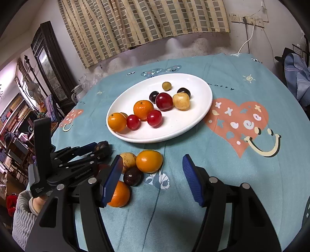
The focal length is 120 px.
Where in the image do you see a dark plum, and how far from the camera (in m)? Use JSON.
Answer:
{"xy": [133, 176], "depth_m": 0.165}

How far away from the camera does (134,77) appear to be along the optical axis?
1.577 feet

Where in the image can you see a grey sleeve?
(23, 213)

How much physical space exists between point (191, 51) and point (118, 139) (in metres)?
0.963

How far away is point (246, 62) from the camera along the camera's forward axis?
30.7 cm

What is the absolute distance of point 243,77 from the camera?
0.256 meters

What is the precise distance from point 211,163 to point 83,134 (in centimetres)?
35.1

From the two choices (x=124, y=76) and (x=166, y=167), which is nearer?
(x=166, y=167)

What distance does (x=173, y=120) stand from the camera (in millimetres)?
241

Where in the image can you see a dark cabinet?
[50, 64]

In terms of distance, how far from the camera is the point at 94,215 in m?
0.043

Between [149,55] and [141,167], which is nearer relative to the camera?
[141,167]

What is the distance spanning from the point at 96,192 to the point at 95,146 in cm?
20.0

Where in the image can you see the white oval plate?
[194,116]

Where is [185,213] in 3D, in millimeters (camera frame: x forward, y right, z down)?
(121, 42, 113)

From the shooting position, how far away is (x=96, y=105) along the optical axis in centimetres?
42.4

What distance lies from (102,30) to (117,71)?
499 mm

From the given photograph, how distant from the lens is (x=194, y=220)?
0.359 ft

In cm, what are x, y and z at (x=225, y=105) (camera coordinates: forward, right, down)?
(21.7, 15.2, -4.5)

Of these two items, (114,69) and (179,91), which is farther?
(114,69)

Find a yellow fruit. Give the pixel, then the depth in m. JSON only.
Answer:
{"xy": [128, 159], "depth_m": 0.176}

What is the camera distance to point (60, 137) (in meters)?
0.359
